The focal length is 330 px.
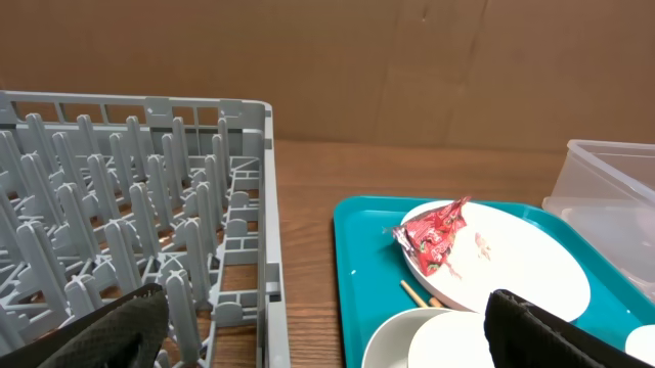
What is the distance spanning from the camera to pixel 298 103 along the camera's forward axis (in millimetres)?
579

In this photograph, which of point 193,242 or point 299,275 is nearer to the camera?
point 193,242

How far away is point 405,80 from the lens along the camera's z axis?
0.574 metres

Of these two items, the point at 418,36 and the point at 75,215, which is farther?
the point at 418,36

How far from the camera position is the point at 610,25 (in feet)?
1.829

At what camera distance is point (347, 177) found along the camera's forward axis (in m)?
0.509

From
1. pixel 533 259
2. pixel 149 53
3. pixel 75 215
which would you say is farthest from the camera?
pixel 149 53

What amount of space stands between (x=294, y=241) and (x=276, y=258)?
0.554 feet

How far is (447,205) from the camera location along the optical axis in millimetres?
393

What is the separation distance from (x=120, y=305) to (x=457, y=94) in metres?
0.622

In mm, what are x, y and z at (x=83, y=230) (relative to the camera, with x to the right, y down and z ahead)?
(-206, 38, 277)

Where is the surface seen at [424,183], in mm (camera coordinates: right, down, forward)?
(148, -3, 515)

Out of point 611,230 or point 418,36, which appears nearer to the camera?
point 611,230

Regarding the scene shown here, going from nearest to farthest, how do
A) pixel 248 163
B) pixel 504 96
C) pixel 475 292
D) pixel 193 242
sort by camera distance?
1. pixel 193 242
2. pixel 475 292
3. pixel 248 163
4. pixel 504 96

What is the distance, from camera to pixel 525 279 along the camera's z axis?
0.338 metres

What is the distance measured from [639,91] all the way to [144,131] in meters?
0.864

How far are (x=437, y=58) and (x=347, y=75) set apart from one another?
15.5 centimetres

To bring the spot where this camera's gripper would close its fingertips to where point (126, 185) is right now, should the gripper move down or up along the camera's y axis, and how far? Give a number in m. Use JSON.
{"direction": "up", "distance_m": 0.033}

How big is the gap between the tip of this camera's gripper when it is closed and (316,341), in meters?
0.195

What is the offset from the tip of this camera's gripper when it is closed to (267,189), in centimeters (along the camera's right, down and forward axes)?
(-4.7, -3.0, 16.5)

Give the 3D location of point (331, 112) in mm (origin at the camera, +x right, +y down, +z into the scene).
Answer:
(4, -129, 593)

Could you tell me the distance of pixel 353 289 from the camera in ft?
1.025

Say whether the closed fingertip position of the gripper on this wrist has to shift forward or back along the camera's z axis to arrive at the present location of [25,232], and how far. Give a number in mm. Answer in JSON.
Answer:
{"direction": "forward", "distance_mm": 118}

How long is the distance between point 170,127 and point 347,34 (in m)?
0.302

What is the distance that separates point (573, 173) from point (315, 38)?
1.347ft

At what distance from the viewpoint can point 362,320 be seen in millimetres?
285

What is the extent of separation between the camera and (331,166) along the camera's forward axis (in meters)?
0.538
